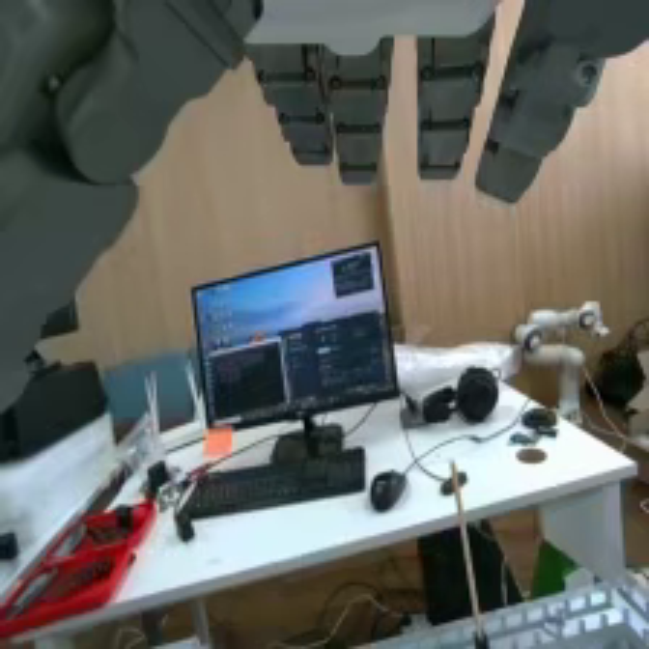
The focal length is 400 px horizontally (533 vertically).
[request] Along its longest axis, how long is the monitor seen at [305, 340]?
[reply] 20.5 inches
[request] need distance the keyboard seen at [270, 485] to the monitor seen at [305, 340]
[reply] 11.9 inches
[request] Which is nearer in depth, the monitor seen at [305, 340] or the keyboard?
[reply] the keyboard
